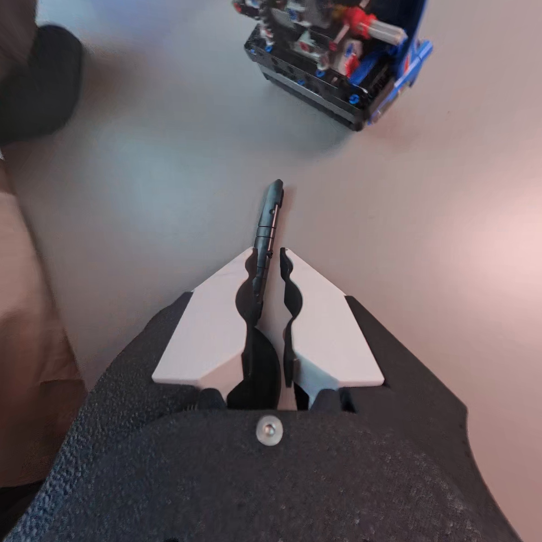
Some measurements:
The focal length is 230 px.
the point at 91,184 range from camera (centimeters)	24.4
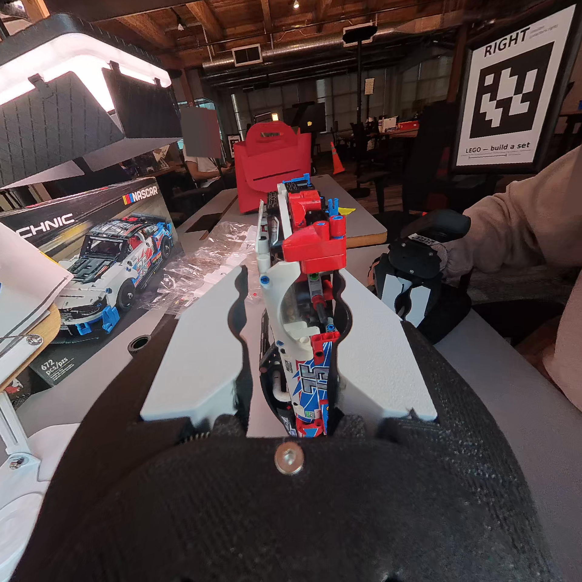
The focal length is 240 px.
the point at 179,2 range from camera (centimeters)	282.0
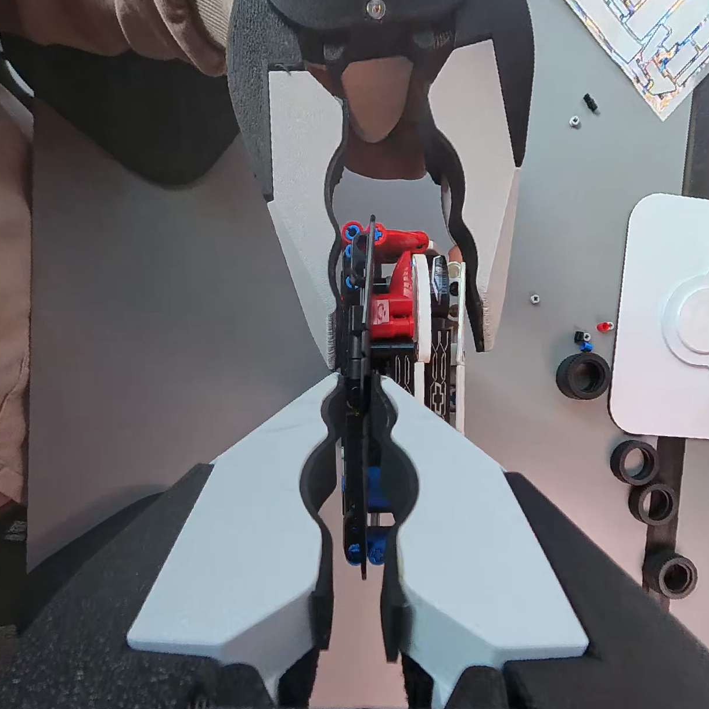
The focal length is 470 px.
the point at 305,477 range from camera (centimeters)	9.1
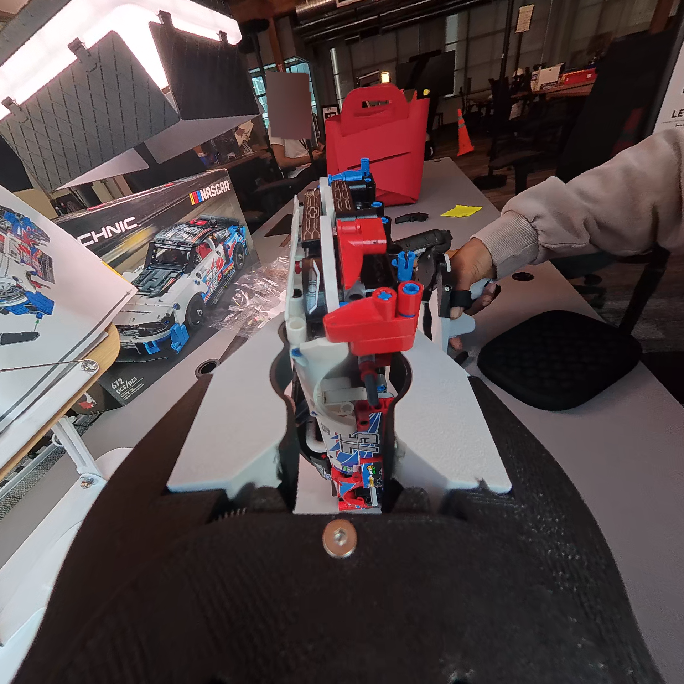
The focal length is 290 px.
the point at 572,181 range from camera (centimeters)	36.1
